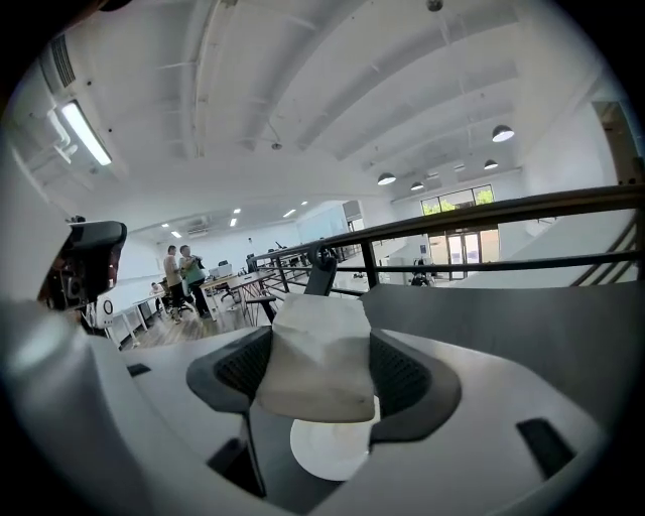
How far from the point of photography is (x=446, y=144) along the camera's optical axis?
148.13 inches

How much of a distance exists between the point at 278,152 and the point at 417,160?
5390 millimetres

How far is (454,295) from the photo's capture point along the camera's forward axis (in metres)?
0.409

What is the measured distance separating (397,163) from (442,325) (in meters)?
7.008

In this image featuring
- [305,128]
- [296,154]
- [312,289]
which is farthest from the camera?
[296,154]

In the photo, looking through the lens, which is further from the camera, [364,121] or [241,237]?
[241,237]

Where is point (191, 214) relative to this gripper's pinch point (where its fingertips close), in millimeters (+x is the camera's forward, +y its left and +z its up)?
(2473, 2750, 972)

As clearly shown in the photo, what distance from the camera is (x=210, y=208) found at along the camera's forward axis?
2.815 m

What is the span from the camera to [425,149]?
427.4 cm

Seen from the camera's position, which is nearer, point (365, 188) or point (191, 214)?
point (191, 214)

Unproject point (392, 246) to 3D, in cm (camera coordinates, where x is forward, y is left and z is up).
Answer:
(717.8, -349.3, 55.5)

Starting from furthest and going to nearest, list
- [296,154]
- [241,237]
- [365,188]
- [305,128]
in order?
[241,237]
[365,188]
[296,154]
[305,128]

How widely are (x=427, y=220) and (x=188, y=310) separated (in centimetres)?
583.1

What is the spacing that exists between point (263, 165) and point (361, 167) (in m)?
3.975

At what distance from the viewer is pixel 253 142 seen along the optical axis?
9.765 feet

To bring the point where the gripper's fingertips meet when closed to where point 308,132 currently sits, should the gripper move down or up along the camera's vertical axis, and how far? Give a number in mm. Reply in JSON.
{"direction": "up", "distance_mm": 3362}

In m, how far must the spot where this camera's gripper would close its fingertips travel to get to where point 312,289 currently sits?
0.870

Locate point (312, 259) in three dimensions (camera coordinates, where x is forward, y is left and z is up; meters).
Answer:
(0.856, 0.054, -0.011)

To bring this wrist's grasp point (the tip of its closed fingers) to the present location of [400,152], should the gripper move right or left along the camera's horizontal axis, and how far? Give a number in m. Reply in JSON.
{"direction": "right", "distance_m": 2.847}

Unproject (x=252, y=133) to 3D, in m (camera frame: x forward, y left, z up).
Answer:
(2.715, 1.588, 2.821)

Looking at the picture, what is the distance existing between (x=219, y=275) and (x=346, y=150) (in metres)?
5.317

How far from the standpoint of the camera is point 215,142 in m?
2.482

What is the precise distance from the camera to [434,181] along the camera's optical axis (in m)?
5.311

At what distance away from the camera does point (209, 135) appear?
2189mm

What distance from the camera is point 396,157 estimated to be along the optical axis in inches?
192.08

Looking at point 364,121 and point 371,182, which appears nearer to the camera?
point 364,121

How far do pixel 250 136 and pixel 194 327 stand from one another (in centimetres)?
443.0
